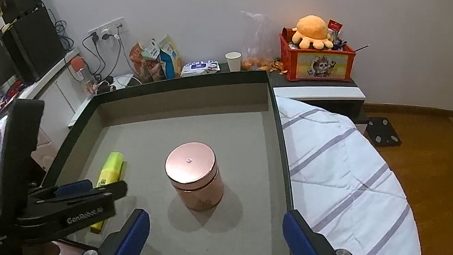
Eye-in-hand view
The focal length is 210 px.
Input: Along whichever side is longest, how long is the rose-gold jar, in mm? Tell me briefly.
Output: around 67 mm
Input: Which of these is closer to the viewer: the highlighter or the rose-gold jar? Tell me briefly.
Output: Looks like the rose-gold jar.
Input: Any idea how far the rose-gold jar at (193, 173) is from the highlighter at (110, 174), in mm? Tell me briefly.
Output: Looks like 129 mm.
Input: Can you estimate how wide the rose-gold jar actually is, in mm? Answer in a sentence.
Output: I'd say 41 mm.
